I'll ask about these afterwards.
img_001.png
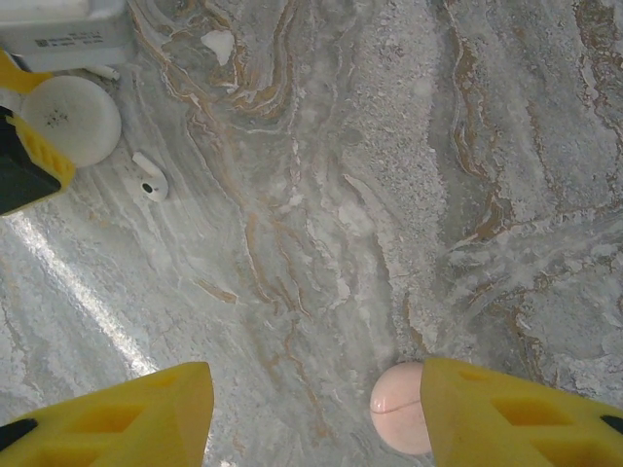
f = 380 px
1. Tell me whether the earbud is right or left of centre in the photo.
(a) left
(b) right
(a)
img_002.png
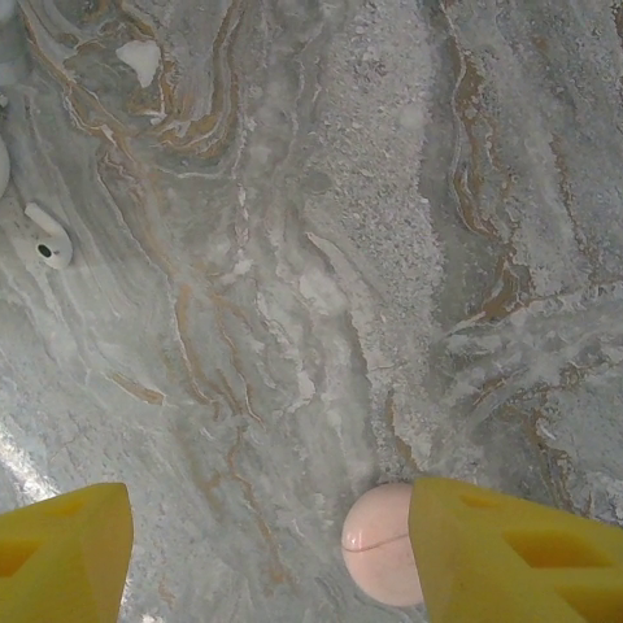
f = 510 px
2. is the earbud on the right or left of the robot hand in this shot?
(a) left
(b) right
(a)
